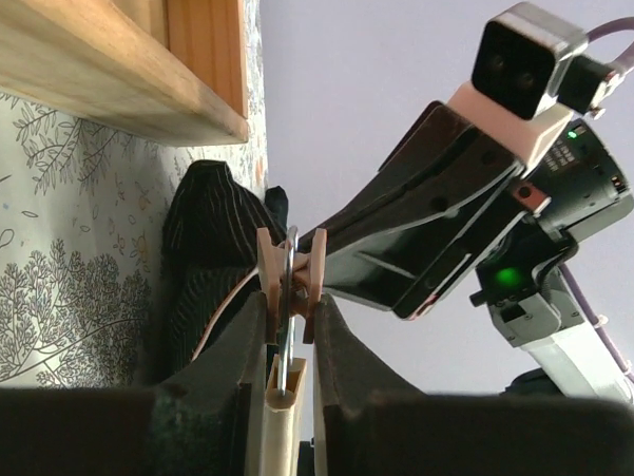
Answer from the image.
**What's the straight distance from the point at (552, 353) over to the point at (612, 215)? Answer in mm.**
roughly 138 millimeters

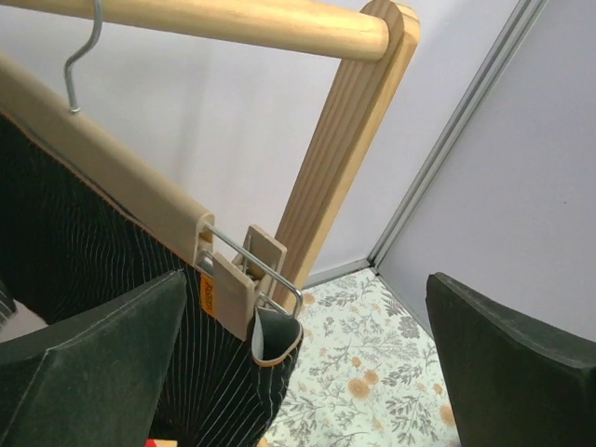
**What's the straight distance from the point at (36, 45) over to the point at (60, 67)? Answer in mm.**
roughly 25 millimeters

